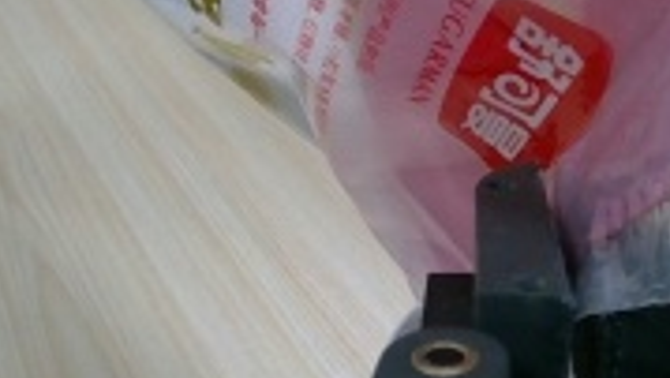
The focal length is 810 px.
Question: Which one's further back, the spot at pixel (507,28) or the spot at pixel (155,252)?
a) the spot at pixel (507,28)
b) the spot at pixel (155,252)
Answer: b)

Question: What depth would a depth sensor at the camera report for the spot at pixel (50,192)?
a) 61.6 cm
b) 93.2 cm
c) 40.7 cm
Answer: c)

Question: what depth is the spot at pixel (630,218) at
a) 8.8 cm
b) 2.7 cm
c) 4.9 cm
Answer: a)

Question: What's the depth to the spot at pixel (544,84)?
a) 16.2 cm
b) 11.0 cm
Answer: b)

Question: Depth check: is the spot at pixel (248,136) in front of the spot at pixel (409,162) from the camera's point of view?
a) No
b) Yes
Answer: a)

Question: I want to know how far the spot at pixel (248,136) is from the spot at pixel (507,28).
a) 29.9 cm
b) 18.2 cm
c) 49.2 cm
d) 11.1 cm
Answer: a)

